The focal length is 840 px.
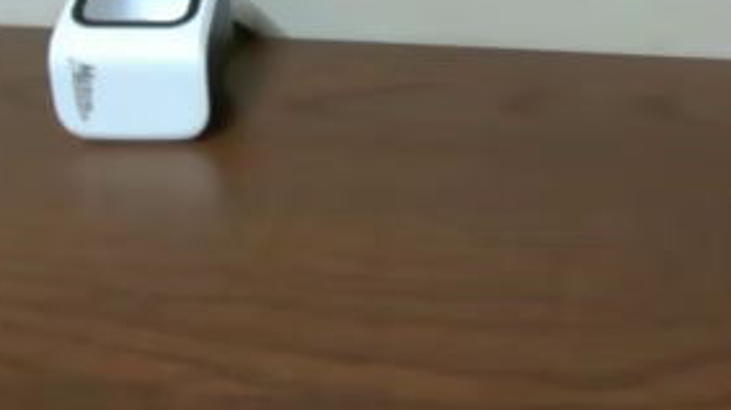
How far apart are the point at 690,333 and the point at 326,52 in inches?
13.11

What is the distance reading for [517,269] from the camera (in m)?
0.386

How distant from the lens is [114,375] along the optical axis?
0.341 meters

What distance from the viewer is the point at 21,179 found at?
463 mm

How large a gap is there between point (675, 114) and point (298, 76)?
243 mm

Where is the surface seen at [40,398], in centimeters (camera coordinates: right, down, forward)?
(-12.2, 7.3, 33.2)

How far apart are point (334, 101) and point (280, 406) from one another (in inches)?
9.76

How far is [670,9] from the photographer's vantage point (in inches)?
20.89

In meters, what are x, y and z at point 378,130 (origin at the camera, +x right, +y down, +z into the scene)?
(0.009, -0.044, 0.495)

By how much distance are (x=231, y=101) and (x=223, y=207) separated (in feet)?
0.389

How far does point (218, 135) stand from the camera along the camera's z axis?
1.632 feet

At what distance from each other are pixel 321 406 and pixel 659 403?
0.425ft

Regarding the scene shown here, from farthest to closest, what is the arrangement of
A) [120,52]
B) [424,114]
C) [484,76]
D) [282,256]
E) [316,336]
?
[484,76], [424,114], [120,52], [282,256], [316,336]

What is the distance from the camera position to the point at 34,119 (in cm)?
51.9

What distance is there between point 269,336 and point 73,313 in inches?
3.41

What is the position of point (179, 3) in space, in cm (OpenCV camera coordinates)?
(-10.3, -11.3, 47.8)

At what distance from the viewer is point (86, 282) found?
0.388 metres

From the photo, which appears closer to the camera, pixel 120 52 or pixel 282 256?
pixel 282 256

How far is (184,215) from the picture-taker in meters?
0.430

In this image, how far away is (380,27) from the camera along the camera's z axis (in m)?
0.579

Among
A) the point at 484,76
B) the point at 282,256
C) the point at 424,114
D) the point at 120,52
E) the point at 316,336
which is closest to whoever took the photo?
the point at 316,336

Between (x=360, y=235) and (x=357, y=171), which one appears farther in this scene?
(x=357, y=171)

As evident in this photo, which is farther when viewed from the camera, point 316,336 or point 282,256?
point 282,256
